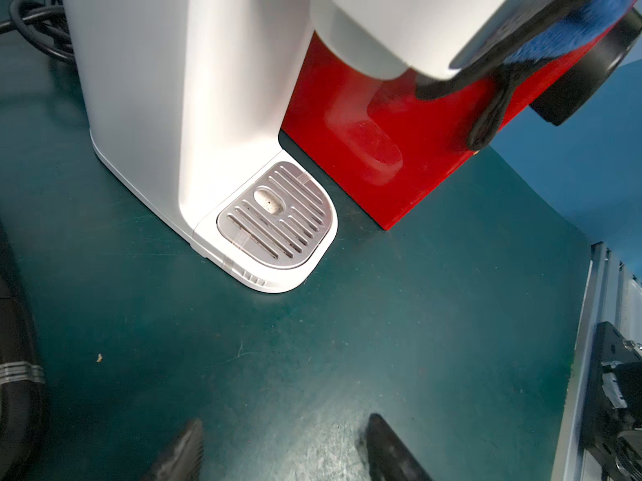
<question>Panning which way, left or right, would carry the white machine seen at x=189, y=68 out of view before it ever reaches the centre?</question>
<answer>right</answer>
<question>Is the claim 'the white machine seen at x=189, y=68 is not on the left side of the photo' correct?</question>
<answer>no</answer>
